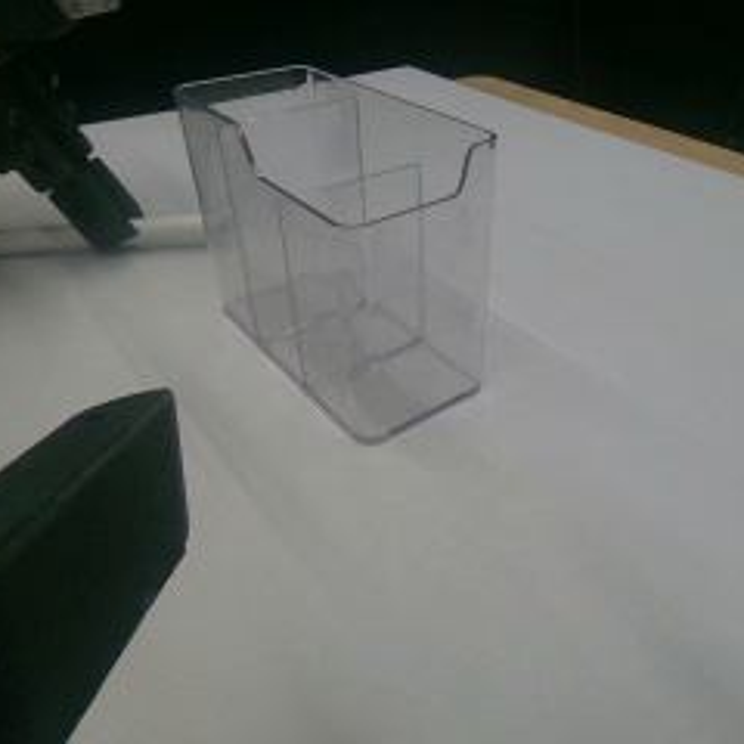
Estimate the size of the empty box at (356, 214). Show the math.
Physical span ≈ 15.1 cm
Endpoints: (324, 72), (405, 428)
Span in the image = √((405 - 324)² + (428 - 72)²) = 365 px
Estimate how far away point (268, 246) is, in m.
0.240
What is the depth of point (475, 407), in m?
0.267
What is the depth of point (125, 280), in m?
0.347
